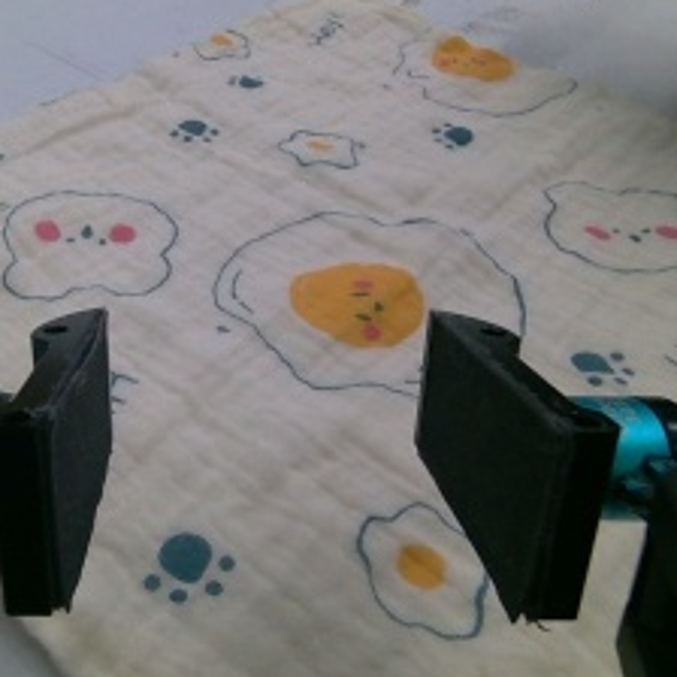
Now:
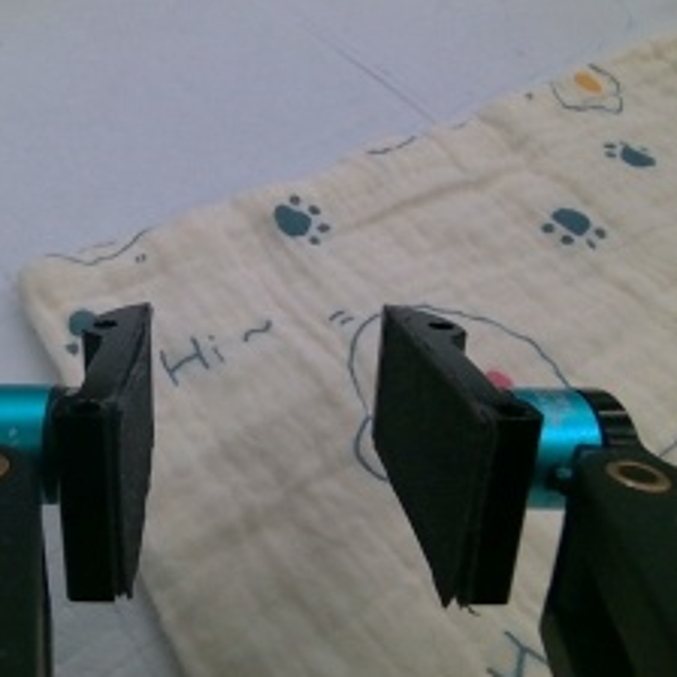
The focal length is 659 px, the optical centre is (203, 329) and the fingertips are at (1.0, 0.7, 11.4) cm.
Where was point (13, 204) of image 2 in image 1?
out of view
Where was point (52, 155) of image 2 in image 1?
out of view
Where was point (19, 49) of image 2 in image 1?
out of view
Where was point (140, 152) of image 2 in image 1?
out of view
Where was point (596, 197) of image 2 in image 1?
[215, 111]
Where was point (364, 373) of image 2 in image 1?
[13, 235]
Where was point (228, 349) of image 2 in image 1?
out of view
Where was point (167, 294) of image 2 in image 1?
out of view
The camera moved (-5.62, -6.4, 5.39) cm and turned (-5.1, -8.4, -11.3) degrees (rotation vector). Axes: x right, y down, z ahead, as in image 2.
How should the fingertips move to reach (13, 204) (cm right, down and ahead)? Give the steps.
Same point in image 1: out of view, so can't triangulate
Depth by eye ≈ 18.2 cm
Right of the camera = (x − centre x) × depth / focal length = (13 − 203) × 18.2 / 659 = -5.2 cm
Down from the camera = (y − centre y) × depth / focal length = (204 − 329) × 18.2 / 659 = -3.5 cm
From the fingertips = (right, down, depth) − fingertips = (-5.2, -3.5, 18.2) − (1.0, 0.7, 11.4) = (-6.2, -4.2, 6.8) cm
Between the fingers? no
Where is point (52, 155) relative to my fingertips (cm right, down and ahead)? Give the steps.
Same point in image 1: out of view, so can't triangulate
Depth by eye ≈ 19.5 cm
Right of the camera = (x − centre x) × depth / focal length = (52 − 203) × 19.5 / 659 = -4.5 cm
Down from the camera = (y − centre y) × depth / focal length = (155 − 329) × 19.5 / 659 = -5.1 cm
From the fingertips = (right, down, depth) − fingertips = (-4.5, -5.1, 19.5) − (1.0, 0.7, 11.4) = (-5.5, -5.8, 8.1) cm
Between the fingers? no
